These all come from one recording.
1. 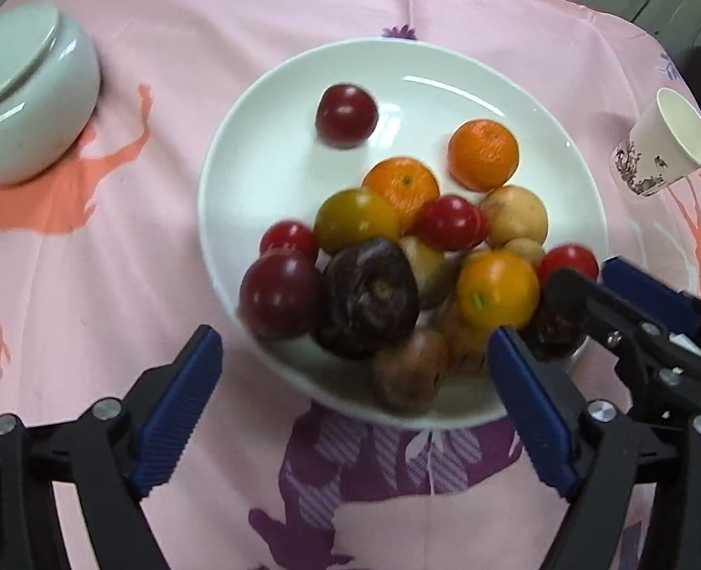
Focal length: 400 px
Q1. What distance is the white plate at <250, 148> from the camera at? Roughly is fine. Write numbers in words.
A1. Two hundred twenty-four millimetres

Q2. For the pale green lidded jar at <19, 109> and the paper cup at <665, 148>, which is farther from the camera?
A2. The paper cup

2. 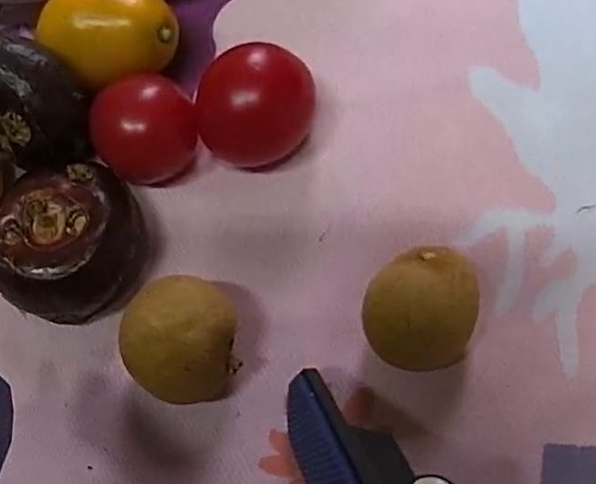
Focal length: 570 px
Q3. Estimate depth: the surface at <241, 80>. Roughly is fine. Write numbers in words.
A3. One hundred thirty-three millimetres

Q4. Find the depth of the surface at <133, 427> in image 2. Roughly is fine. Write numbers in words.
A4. One hundred thirty millimetres

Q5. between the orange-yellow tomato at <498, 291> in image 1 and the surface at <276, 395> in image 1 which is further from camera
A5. The surface at <276, 395> in image 1

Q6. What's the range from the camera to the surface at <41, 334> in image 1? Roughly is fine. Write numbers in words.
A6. One hundred eighty-five millimetres

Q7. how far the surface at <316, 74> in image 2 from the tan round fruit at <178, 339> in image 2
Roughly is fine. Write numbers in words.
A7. Eighty-six millimetres

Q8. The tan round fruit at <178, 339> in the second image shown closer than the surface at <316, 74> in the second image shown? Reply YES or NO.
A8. YES

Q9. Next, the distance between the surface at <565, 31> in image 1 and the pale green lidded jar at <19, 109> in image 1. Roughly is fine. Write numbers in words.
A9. Four hundred eighty-nine millimetres

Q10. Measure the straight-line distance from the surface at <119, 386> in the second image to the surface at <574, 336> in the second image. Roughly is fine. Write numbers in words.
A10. One hundred fourteen millimetres

